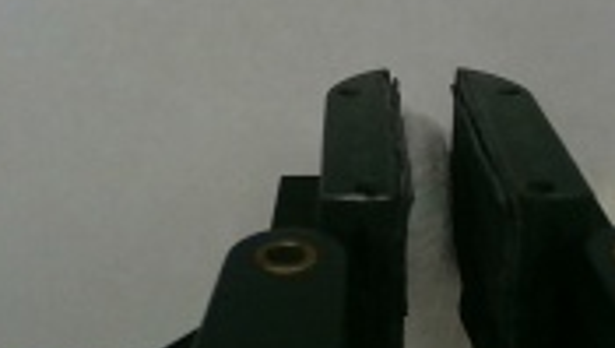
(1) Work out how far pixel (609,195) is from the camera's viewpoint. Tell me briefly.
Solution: It's roughly 12.8 cm from the lens.
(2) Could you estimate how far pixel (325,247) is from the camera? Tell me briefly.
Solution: Pixel (325,247) sits about 7.1 cm away.
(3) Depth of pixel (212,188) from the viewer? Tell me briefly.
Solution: It's 14.0 cm away.
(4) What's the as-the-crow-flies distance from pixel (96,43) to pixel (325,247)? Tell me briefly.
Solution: ~10.4 cm
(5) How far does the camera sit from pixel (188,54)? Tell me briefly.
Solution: About 15.4 cm.
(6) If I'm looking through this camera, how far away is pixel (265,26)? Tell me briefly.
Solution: Approximately 15.6 cm.
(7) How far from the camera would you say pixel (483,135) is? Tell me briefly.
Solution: The depth is 8.5 cm.
